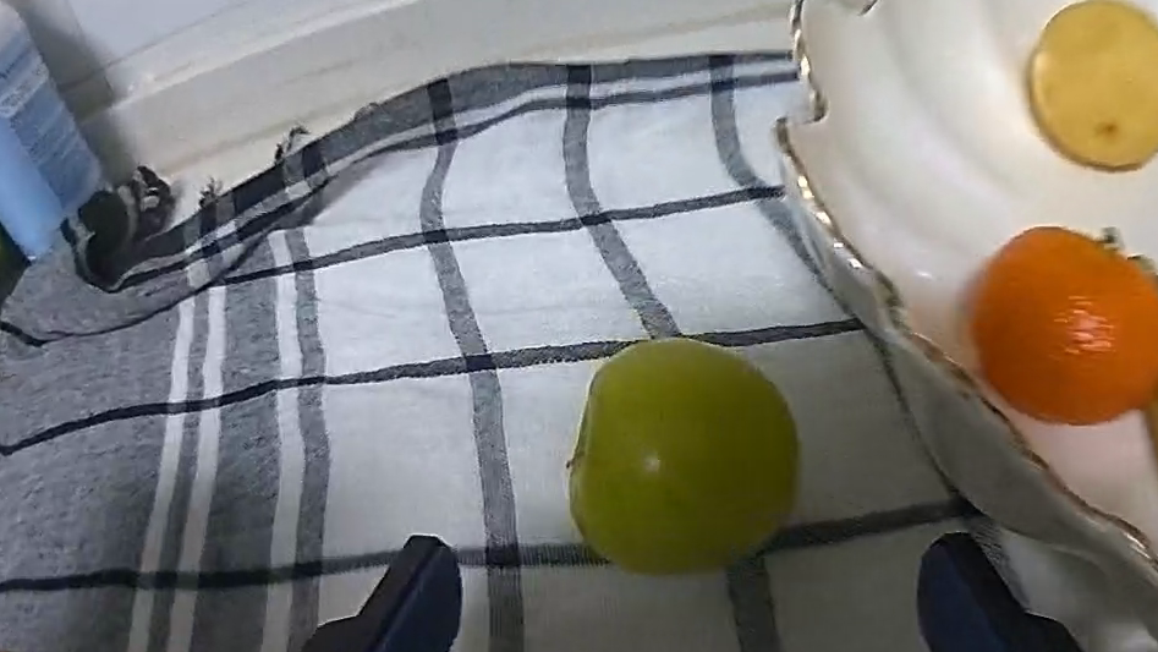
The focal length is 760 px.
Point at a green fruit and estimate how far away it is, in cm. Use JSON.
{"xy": [684, 455], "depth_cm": 13.6}
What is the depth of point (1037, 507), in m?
0.102
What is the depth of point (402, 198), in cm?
25.9
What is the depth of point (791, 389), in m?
0.191
